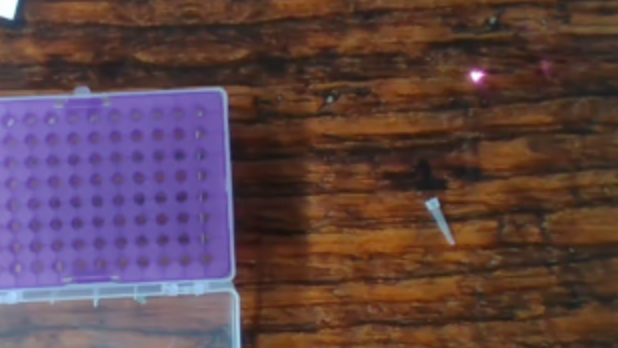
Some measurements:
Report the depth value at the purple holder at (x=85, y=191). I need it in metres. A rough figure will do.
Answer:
0.37 metres
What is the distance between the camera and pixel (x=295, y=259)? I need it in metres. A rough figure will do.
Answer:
0.43 metres
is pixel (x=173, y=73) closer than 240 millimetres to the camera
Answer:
no
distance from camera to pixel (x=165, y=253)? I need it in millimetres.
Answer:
374 millimetres
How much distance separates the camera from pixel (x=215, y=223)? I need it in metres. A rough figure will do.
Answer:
0.38 metres
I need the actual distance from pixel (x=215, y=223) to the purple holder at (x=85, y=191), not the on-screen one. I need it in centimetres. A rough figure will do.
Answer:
6 centimetres
